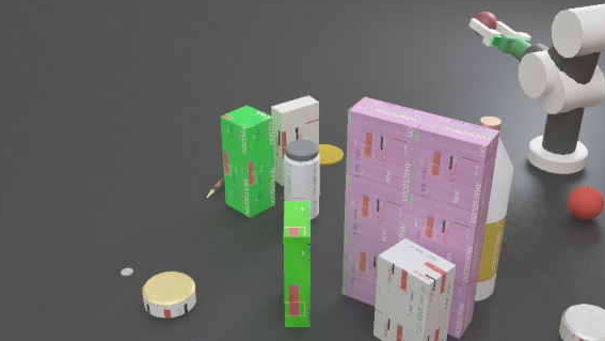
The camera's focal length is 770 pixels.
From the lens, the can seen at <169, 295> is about 1.2 m away.
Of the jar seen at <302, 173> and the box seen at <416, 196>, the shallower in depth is the box.
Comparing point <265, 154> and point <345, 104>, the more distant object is point <345, 104>.
